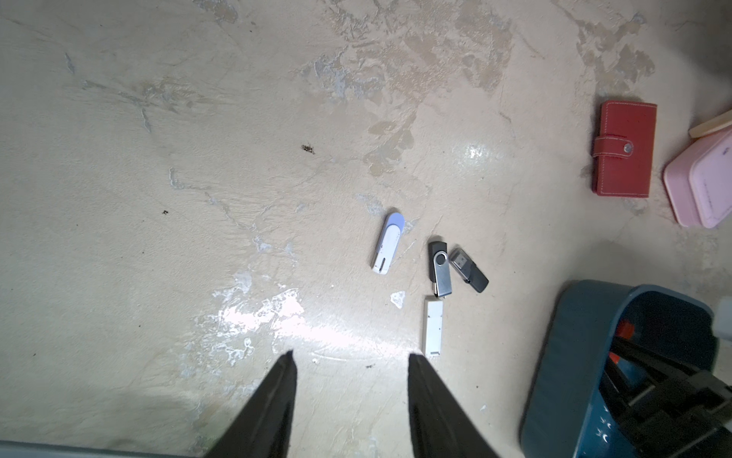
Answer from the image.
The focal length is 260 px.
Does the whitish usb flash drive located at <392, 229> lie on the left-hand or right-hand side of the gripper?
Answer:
right
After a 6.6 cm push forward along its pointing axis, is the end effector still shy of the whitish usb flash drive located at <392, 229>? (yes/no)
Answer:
Yes.
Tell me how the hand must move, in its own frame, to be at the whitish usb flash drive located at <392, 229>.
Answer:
Right 3.4 cm, then down 3.2 cm, then forward 16.2 cm.
